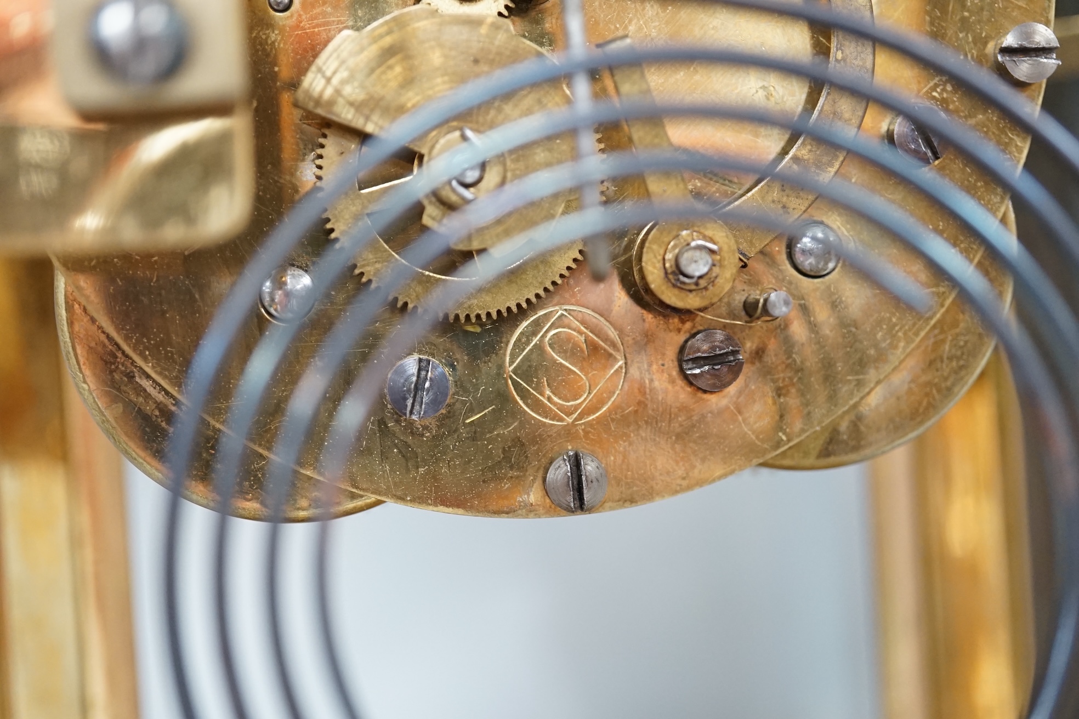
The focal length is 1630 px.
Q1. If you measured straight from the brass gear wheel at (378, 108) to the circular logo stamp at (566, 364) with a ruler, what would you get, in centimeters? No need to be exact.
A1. Around 3 cm.

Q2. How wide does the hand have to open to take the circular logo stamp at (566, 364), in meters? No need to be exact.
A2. Around 0.01 m.

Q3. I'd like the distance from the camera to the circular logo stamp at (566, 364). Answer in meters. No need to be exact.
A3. Around 0.14 m.

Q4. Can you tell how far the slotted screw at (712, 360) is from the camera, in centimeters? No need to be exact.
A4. Around 14 cm.

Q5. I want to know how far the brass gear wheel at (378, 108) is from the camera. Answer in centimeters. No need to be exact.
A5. Around 13 cm.

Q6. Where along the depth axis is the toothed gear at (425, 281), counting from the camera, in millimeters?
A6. Around 135 mm.

